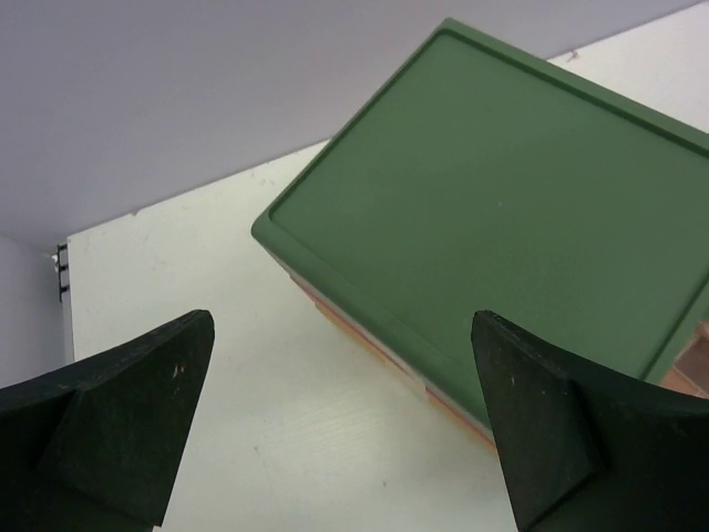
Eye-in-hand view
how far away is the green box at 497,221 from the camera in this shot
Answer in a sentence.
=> From where the picture was taken, the green box at 497,221 is about 8.7 inches away.
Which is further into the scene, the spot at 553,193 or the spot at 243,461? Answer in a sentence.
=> Looking at the spot at 553,193 and the spot at 243,461, the one further back is the spot at 243,461.
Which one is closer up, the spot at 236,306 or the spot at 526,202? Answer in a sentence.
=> Of the spot at 236,306 and the spot at 526,202, the camera is closer to the spot at 526,202.
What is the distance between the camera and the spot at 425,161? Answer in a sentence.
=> In camera coordinates, the spot at 425,161 has a depth of 9.4 inches.
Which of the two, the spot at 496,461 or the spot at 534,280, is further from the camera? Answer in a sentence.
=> Between the spot at 496,461 and the spot at 534,280, the object deeper in the scene is the spot at 496,461.
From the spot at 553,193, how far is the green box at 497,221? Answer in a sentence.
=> A straight line from the spot at 553,193 to the green box at 497,221 would be 1.3 inches long.
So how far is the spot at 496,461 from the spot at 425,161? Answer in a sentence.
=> distance from the spot at 496,461 to the spot at 425,161 is roughly 10.8 inches
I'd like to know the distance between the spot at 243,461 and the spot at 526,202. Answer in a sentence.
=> A string stretched from the spot at 243,461 to the spot at 526,202 would measure 13.4 inches.
